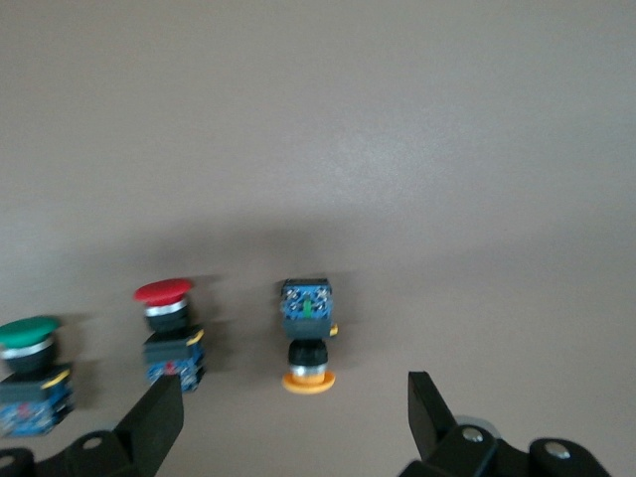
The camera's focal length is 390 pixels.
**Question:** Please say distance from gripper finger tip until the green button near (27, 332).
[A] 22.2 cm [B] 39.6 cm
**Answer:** A

